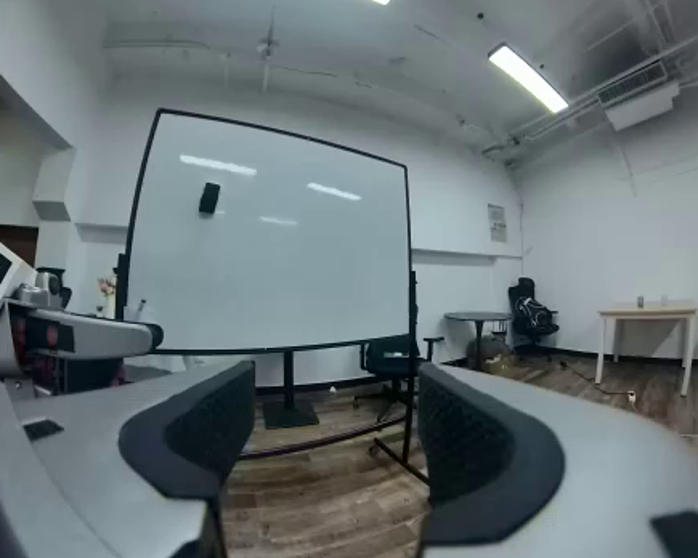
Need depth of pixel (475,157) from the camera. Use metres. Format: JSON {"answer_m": 3.33}
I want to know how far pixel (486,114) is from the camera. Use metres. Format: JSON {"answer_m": 2.73}
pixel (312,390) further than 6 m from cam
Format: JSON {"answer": false}
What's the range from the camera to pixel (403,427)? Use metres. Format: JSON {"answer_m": 1.84}
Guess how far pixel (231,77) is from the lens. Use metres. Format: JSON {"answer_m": 1.87}
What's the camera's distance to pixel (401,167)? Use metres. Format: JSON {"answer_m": 1.26}
